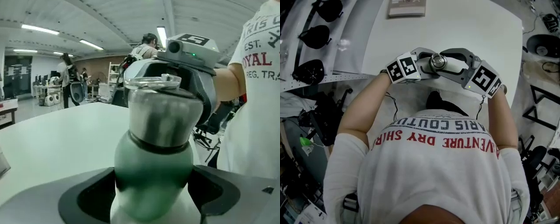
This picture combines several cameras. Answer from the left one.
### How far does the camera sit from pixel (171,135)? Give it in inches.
2.6 in

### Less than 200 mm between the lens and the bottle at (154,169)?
yep

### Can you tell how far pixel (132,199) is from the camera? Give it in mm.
80 mm

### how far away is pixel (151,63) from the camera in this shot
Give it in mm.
116 mm

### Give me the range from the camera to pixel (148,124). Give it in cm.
6.8 cm

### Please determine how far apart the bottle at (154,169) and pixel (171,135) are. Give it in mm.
31 mm

